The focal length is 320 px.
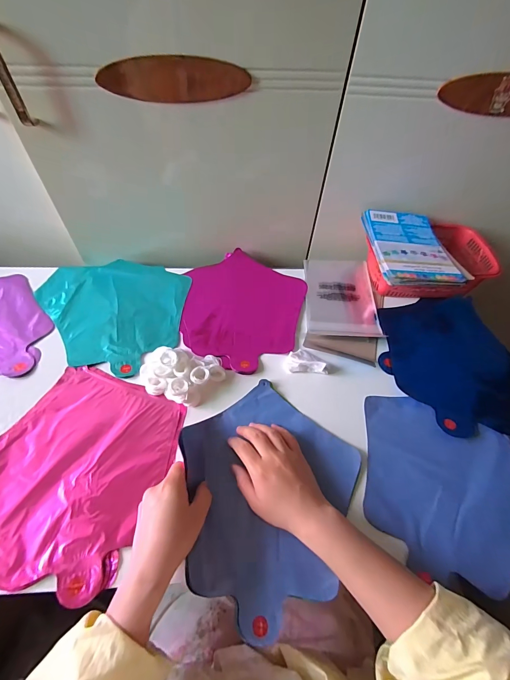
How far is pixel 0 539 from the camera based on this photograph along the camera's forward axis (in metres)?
0.342

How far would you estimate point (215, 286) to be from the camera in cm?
58.2

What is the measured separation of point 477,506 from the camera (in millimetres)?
390

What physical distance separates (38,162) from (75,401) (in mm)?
369

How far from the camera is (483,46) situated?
0.622 metres

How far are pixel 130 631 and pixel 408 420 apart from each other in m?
0.393

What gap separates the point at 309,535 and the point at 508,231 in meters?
0.736

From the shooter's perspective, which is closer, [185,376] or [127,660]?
[127,660]

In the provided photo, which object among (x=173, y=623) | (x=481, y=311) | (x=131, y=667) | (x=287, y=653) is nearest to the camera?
(x=131, y=667)

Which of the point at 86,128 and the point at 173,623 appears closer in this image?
the point at 173,623

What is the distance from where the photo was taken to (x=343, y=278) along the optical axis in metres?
0.676

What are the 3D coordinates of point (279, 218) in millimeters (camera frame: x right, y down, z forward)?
(54, -269, 702)

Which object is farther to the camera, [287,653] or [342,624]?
[342,624]

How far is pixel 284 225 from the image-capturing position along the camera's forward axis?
69.9 cm

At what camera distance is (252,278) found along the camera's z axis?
59.5 centimetres

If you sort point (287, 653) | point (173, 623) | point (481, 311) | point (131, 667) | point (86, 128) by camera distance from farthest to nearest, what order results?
point (481, 311) > point (86, 128) > point (173, 623) > point (287, 653) > point (131, 667)

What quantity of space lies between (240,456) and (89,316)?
0.354 meters

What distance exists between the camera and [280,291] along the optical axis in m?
0.579

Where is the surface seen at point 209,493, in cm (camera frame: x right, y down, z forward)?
(-5.2, 17.5, 36.1)

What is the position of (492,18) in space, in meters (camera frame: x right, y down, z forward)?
(0.446, -0.603, 0.592)

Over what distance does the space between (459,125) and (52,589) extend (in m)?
0.884

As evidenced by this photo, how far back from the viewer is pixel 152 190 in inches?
24.17

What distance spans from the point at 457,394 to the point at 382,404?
12.0 cm
